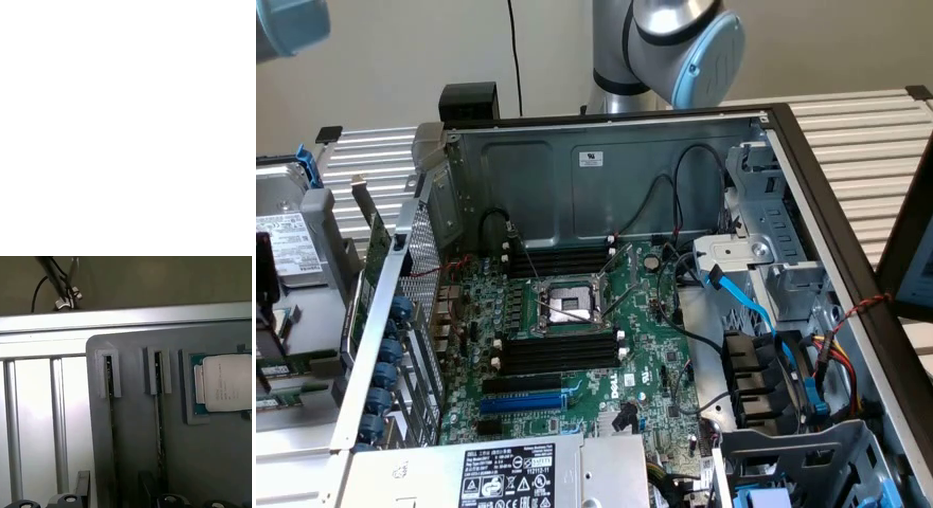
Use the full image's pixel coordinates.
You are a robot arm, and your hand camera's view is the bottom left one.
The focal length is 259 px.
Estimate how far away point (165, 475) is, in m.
0.201
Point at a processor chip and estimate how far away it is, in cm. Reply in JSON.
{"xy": [227, 383], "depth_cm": 19.0}
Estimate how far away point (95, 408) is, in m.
0.206
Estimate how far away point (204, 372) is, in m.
0.191
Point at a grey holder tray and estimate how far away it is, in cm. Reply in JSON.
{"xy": [226, 470], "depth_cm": 20.4}
